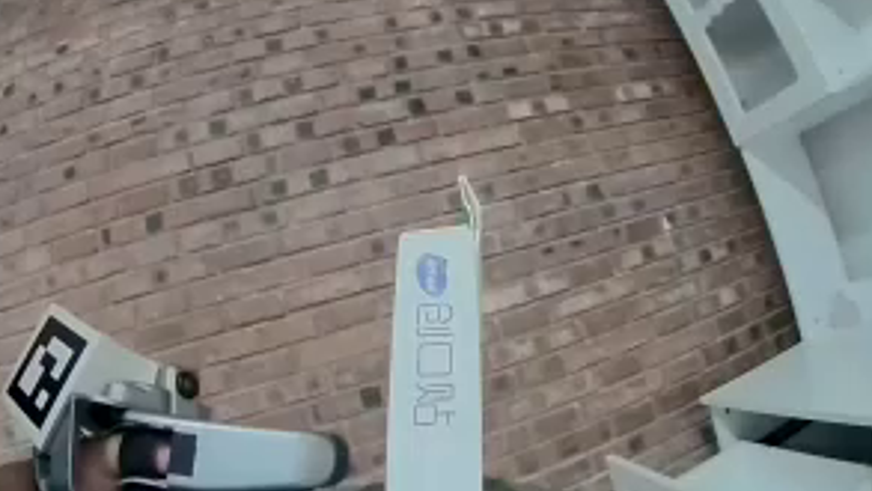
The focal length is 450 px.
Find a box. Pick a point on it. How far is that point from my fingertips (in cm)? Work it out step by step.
Where the fingertips would meet: pixel (407, 473), depth ≈ 10.7 cm
Box: pixel (436, 415), depth ≈ 10.7 cm
Ahead = object depth − fingertip depth = 10.7 − 10.7 = 0.0 cm
Right of the fingertips ≈ 0.7 cm
Down from the fingertips ≈ -1.5 cm
Total distance = √(ahead² + right² + down²) = √(0.0² + 0.7² + (-1.5)²) = 1.7 cm
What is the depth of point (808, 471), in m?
0.639
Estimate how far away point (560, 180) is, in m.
1.021
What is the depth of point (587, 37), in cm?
111.4
